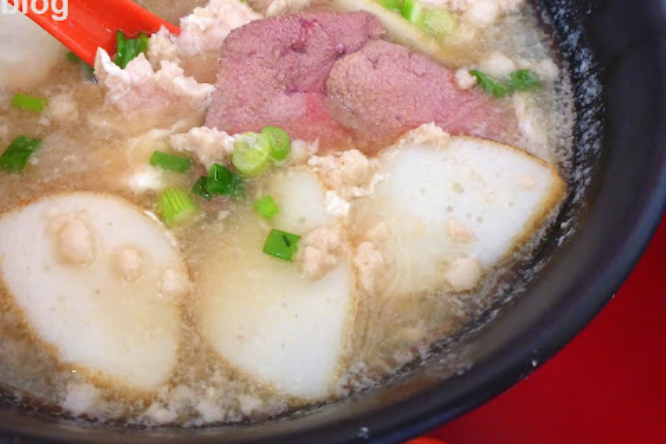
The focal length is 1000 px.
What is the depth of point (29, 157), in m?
0.22
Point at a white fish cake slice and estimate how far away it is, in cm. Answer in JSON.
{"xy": [95, 285], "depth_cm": 19.9}
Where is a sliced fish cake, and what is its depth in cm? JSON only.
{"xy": [457, 210], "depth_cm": 20.4}
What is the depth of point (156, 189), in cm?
21.4
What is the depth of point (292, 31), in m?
0.23
